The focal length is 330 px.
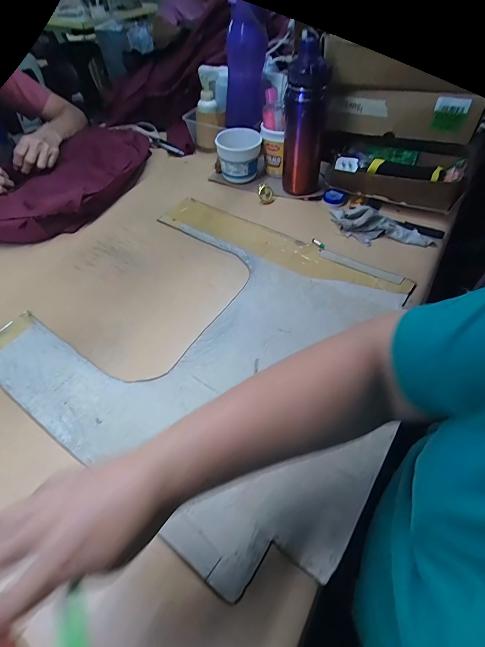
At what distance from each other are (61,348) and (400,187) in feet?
2.010

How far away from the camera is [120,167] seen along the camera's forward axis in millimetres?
719

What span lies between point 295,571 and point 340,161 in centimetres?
61.2

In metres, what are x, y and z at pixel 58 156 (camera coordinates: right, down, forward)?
(-0.408, -0.371, 0.741)

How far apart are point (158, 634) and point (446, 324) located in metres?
0.332

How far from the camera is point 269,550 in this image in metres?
0.312

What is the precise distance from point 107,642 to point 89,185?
69.6 cm

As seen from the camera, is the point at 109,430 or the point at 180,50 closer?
the point at 109,430

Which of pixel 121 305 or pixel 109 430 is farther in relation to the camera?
pixel 121 305

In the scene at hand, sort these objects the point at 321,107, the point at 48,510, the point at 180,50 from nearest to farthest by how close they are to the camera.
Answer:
the point at 48,510 → the point at 321,107 → the point at 180,50

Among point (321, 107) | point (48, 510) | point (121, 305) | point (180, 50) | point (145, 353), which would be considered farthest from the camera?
point (180, 50)

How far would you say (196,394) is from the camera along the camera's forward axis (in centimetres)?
41.3

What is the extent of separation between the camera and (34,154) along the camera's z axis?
0.683 meters

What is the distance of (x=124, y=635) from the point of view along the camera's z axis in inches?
10.69

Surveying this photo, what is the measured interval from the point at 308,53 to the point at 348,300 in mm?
371

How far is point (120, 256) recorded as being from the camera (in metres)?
0.579

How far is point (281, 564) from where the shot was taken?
1.010 ft

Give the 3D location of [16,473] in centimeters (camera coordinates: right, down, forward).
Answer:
(-24.6, 16.3, 36.4)

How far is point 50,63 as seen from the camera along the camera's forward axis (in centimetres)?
209.5

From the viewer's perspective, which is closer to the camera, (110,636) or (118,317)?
(110,636)

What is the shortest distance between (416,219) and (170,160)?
0.554m

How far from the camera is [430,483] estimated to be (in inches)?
8.54

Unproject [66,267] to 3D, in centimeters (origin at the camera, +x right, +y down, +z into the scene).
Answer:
(-30.6, -9.8, 58.2)
